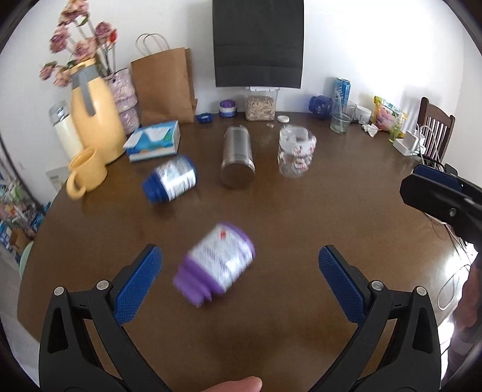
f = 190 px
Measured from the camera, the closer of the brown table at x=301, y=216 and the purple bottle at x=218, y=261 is the purple bottle.
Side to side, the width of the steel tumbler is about 5.6cm.
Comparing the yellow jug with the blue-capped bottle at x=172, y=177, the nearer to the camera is the blue-capped bottle.
